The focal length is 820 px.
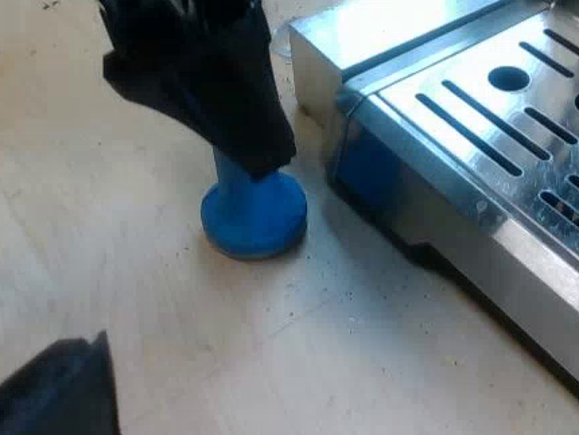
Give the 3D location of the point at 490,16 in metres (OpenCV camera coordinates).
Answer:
(0.104, -0.104, 0.419)

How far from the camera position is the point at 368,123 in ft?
1.212

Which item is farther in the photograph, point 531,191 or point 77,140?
point 77,140

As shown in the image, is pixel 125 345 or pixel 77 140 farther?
pixel 77 140

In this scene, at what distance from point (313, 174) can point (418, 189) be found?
9.3 centimetres

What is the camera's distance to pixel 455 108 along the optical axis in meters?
0.364

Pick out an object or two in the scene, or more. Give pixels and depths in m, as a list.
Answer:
- espresso machine (543,135): 0.348 m

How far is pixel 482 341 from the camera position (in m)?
0.345

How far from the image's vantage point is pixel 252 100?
29.8 cm

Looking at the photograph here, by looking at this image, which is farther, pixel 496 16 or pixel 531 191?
pixel 496 16

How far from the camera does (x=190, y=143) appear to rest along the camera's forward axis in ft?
1.489

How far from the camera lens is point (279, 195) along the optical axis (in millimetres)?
384

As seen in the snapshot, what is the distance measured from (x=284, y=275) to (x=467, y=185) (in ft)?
0.323

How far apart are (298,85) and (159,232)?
0.113m

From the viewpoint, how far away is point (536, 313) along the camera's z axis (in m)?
0.305

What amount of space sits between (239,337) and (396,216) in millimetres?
88

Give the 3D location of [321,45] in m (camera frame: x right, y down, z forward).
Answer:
(0.016, -0.086, 0.409)

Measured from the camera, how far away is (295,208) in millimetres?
388
